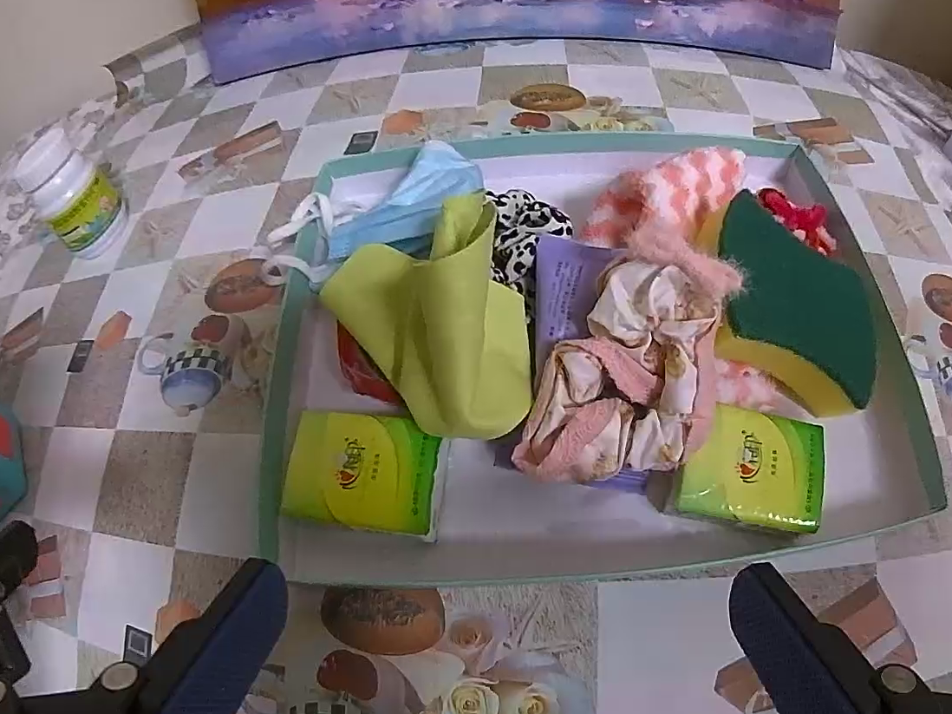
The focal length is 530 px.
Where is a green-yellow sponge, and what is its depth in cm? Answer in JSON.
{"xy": [799, 322], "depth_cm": 19.1}
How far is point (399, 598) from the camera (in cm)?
20.7
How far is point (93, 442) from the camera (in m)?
0.249
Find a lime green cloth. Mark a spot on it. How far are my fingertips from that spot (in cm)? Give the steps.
Where the fingertips would meet: pixel (507, 553), depth ≈ 12.9 cm
Lime green cloth: pixel (443, 330), depth ≈ 17.6 cm
Forward = object depth - fingertip depth = 17.6 - 12.9 = 4.7 cm
Right of the fingertips ≈ -2.1 cm
Down from the fingertips ≈ -6.2 cm
Distance = sqrt(forward^2 + right^2 + down^2) = sqrt(4.7^2 + (-2.1)^2 + (-6.2)^2) = 8.1 cm
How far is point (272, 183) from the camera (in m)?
0.323
